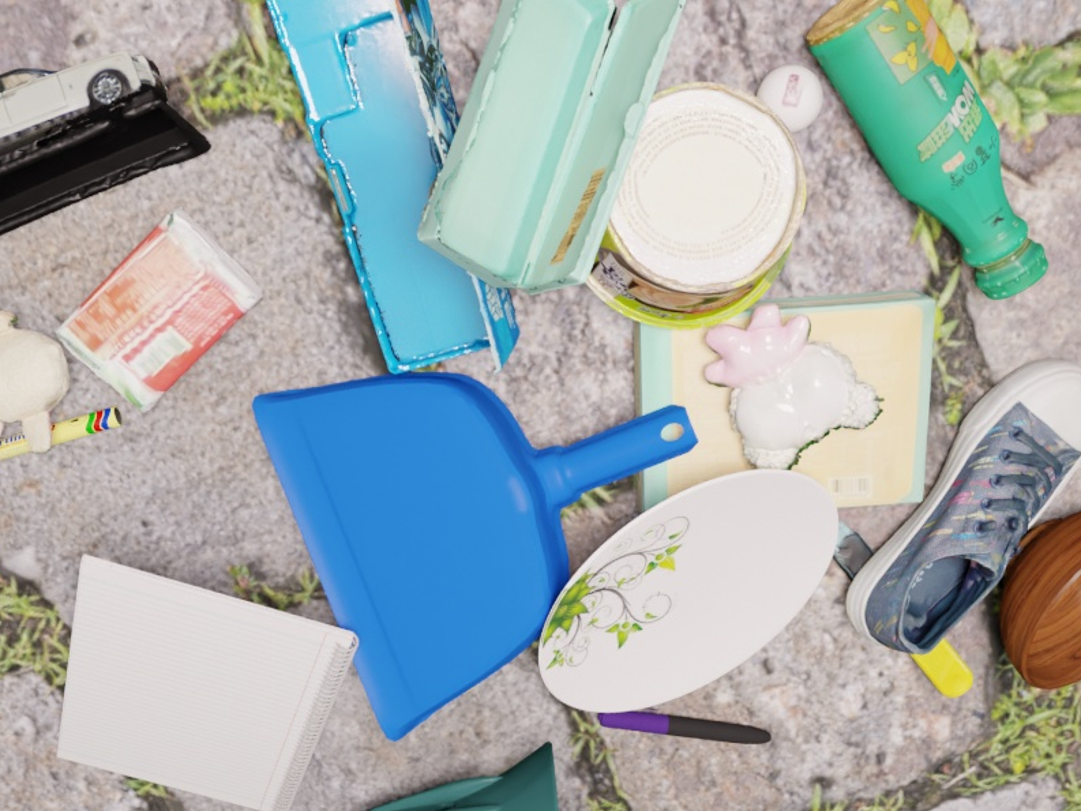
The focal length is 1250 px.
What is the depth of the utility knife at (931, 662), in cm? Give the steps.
Edges: (838, 539), (965, 692)
Physical size across the line of sight ≈ 14.6 cm
Size in the image = √((965 − 838)² + (692 − 539)²) = 199 px
Distance = focal length × physical size / size in the image = 1250 × 14.6 / 199 = 91.7 cm
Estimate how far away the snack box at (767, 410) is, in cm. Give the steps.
Edges: (637, 401), (929, 401)
Physical size across the line of sight ≈ 19.6 cm
Size in the image = 929 − 637 = 292 px
Distance = focal length × physical size / size in the image = 1250 × 19.6 / 292 = 83.9 cm
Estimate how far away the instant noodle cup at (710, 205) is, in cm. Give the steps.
Edges: (744, 93), (658, 326)
Physical size across the line of sight ≈ 14.8 cm
Size in the image = √((744 − 658)² + (326 − 93)²) = 248 px
Distance = focal length × physical size / size in the image = 1250 × 14.8 / 248 = 74.6 cm
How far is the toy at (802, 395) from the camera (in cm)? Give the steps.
Edges: (718, 325), (789, 468)
Physical size across the line of sight ≈ 10.1 cm
Size in the image = √((789 − 718)² + (468 − 325)²) = 160 px
Distance = focal length × physical size / size in the image = 1250 × 10.1 / 160 = 78.9 cm
